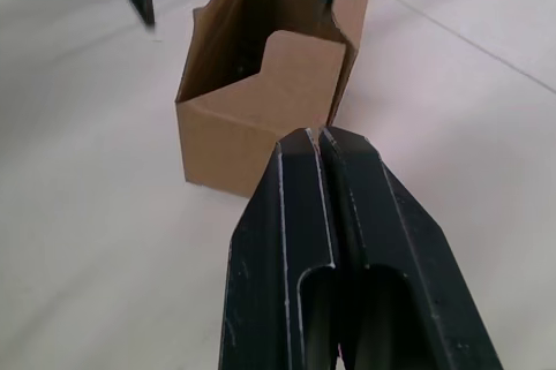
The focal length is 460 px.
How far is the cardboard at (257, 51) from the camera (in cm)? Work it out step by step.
Physical span: about 7.4 cm
Edge pixels: (193, 29), (346, 83)
Span in the image = sqrt((346 - 193)^2 + (83 - 29)^2) = 162 px
Depth = focal length * physical span / span in the image = 460 * 7.4 / 162 = 21.0 cm
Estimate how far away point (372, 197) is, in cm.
6.8
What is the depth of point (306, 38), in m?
0.190
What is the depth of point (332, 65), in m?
0.191
